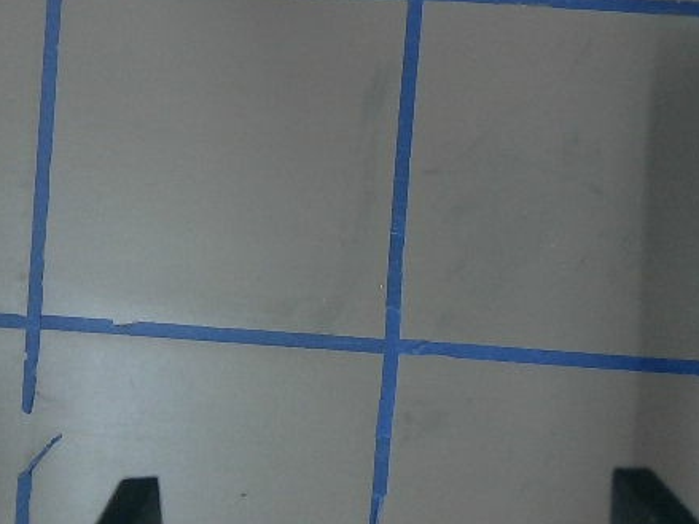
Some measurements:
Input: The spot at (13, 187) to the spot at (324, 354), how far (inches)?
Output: 9.5 in
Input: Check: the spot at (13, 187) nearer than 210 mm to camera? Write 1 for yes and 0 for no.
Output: 0
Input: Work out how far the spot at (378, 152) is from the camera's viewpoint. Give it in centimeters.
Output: 49.6 cm
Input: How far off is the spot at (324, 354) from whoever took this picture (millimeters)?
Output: 509 mm
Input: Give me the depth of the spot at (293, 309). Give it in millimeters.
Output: 507 mm
